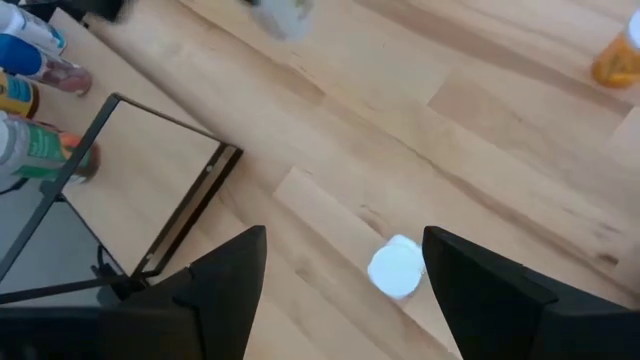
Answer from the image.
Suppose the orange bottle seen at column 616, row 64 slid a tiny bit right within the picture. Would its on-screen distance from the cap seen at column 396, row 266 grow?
Yes
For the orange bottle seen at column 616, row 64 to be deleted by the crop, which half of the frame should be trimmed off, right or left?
Right
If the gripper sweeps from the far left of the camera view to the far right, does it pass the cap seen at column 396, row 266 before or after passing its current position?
After
